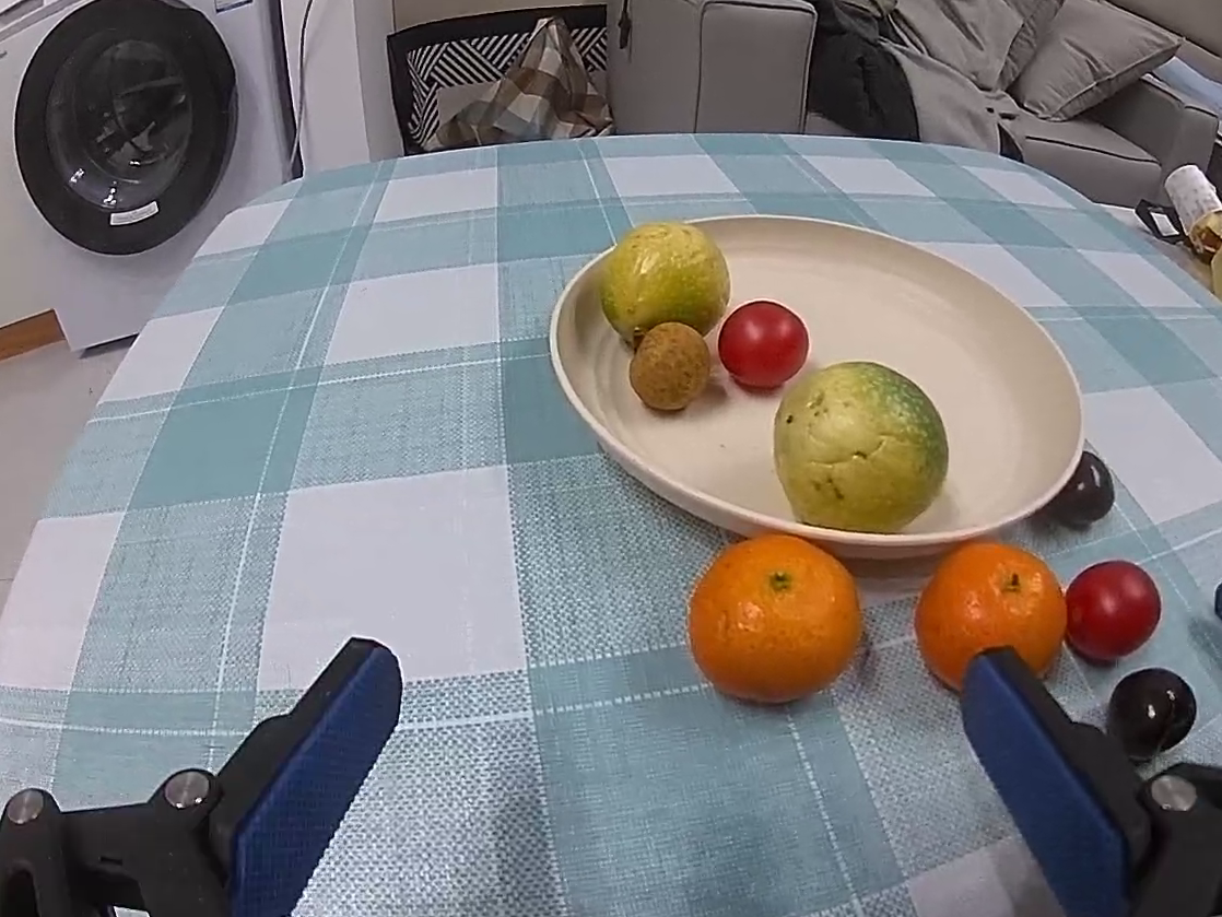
1. which direction does the small brownish-yellow fruit at column 670, row 365 need to be dragged to reach the plate at column 870, row 296, right or left?
A. left
B. right
B
2. Which direction on screen, down or up, brings the orange at column 773, row 622 to the small brownish-yellow fruit at column 670, row 365?
A. down
B. up
B
3. Ignoring horizontal offset, is the orange at column 773, row 622 down or up from the plate at column 870, row 296 in the frame?
A. up
B. down
B
4. Is the measured width of the small brownish-yellow fruit at column 670, row 365 above 1cm?
A. No
B. Yes
B
5. Is the orange at column 773, row 622 narrow enough to be grasped by fingers that can open only to 6cm?
A. Yes
B. No
A
6. If the robot picked up the plate at column 870, row 296 and carried it to the orange at column 773, row 622, would that object end up farther from the camera or closer to it than where it started?
A. closer
B. farther
A
